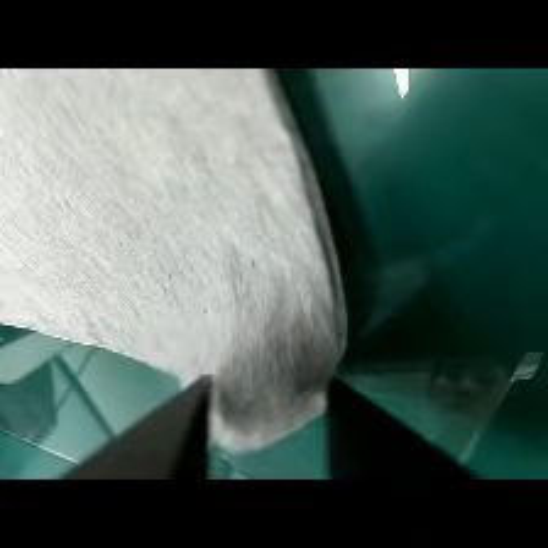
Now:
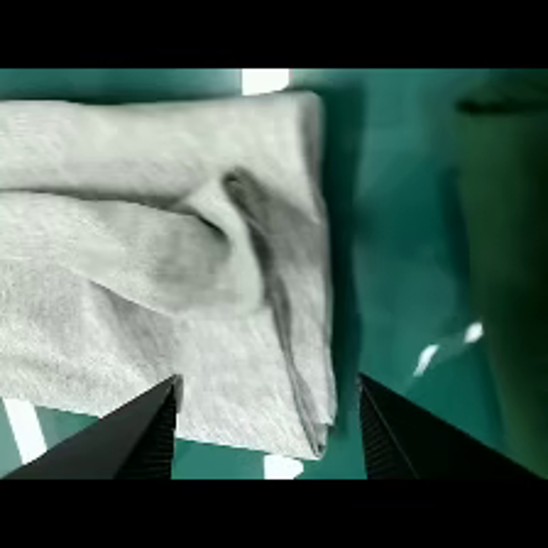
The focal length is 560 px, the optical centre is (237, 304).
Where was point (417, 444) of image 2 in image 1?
on the gripper
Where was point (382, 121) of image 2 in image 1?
out of view
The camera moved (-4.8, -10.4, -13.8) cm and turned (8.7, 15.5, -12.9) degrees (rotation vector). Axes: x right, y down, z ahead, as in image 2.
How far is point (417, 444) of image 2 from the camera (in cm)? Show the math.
Match in image 1: it moves with the camera, so can't triangulate
Depth by eye ≈ 11.9 cm
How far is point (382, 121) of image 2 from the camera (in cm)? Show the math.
Match in image 1: out of view, so can't triangulate
Depth by eye ≈ 18.3 cm
